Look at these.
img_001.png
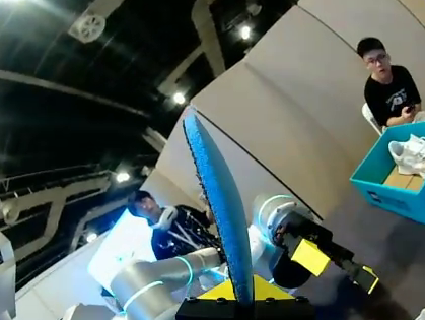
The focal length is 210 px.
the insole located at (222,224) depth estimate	0.3 ft
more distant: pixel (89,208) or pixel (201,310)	pixel (89,208)
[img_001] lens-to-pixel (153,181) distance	7.2 ft
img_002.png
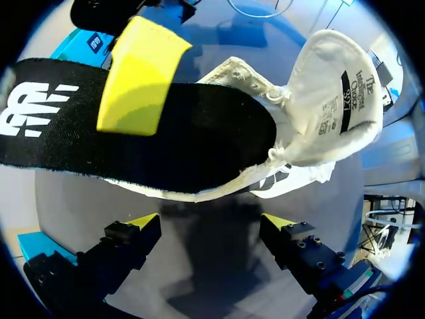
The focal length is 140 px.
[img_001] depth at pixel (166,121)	18.8 ft
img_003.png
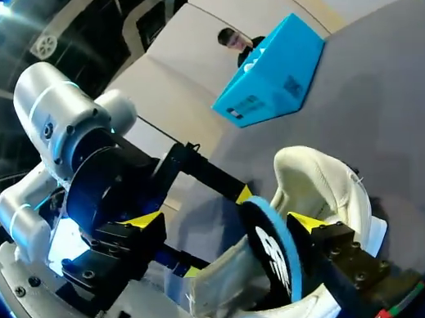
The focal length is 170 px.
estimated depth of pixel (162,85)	5.3 ft
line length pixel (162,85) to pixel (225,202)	5.2 ft
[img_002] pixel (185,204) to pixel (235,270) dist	0.4 ft
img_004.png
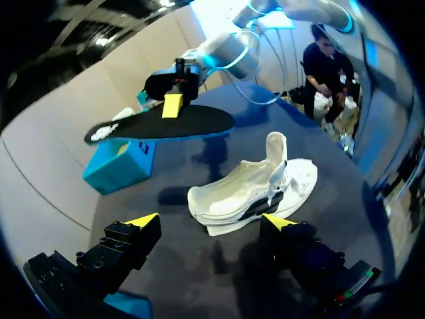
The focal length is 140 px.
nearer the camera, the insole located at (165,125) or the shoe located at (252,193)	the insole
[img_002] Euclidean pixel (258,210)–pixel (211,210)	0.2 ft
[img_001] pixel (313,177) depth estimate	5.5 ft
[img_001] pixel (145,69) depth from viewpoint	14.4 ft
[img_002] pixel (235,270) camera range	0.5 ft
